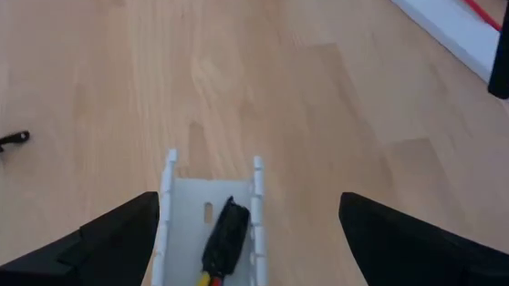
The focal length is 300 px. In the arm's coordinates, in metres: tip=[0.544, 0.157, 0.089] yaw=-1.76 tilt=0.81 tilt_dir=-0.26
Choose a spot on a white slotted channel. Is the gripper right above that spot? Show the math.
White slotted channel: at (210, 192)
Spot straight below the gripper: (238, 237)
Error right in the image: about -0.016 m
Error up in the image: about 0.029 m
Image right, in the arm's axes = (cos(yaw), sin(yaw)) = (cos(-1.76), sin(-1.76)) = (-0.188, -0.982)
Image up, in the arm's axes = (-sin(yaw), cos(yaw)) = (0.982, -0.188)
Move = error right * image right + error up * image up = -0.016 * (-0.188, -0.982) + 0.029 * (0.982, -0.188) = (0.031, 0.010) m
New position = tip + move = (0.544, 0.157) + (0.031, 0.010) = (0.575, 0.167) m
Distance to move = sqrt(0.031^2 + 0.010^2) = 0.033 m
Lined up (within 0.02 m)? 0.033 >= 0.02, so no
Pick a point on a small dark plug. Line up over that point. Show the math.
Small dark plug: at (227, 233)
Spot straight below the gripper: (238, 237)
Error right in the image: about -0.005 m
Error up in the image: about 0.002 m
Image right, in the arm's axes = (cos(yaw), sin(yaw)) = (cos(-1.76), sin(-1.76)) = (-0.188, -0.982)
Image up, in the arm's axes = (-sin(yaw), cos(yaw)) = (0.982, -0.188)
Move = error right * image right + error up * image up = -0.005 * (-0.188, -0.982) + 0.002 * (0.982, -0.188) = (0.003, 0.005) m
New position = tip + move = (0.544, 0.157) + (0.003, 0.005) = (0.547, 0.162) m
Distance to move = sqrt(0.003^2 + 0.005^2) = 0.006 m
Lined up already (within 0.02 m)? 0.006 < 0.02, so yes
